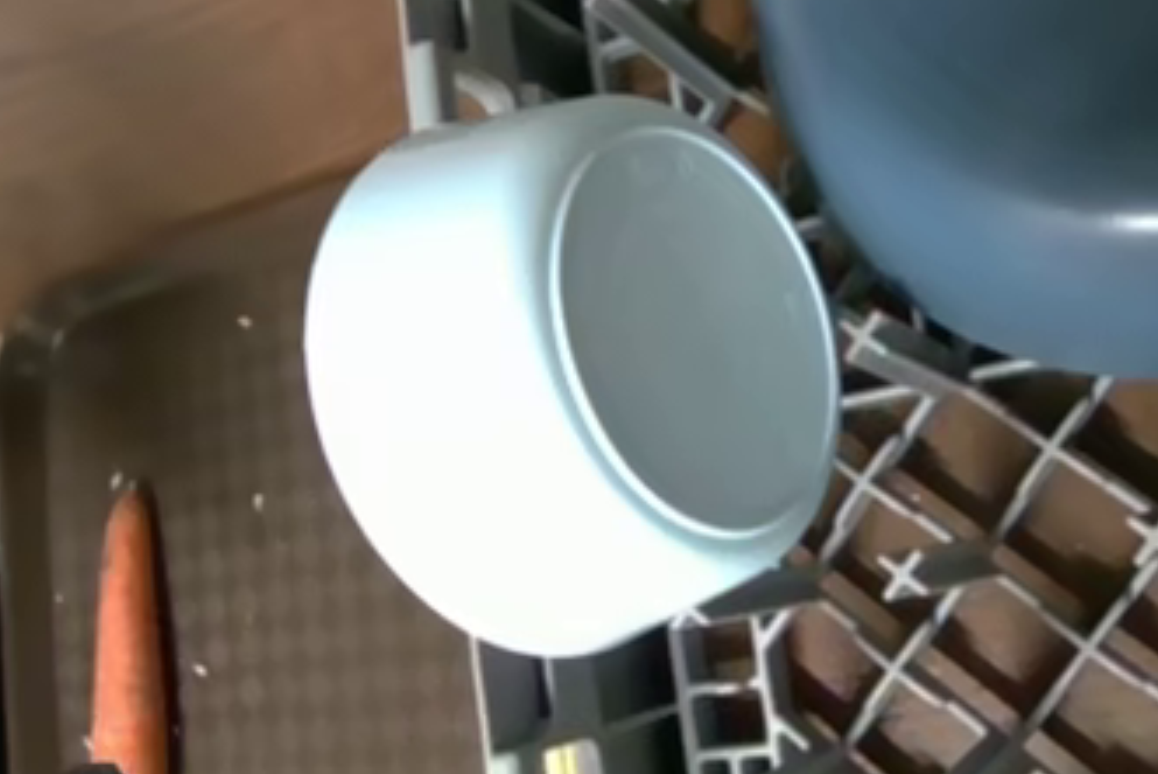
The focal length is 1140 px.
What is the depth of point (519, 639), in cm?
21.7
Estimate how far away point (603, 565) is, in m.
0.20
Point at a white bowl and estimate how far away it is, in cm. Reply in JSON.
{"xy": [572, 376], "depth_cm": 18.6}
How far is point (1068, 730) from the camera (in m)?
0.32
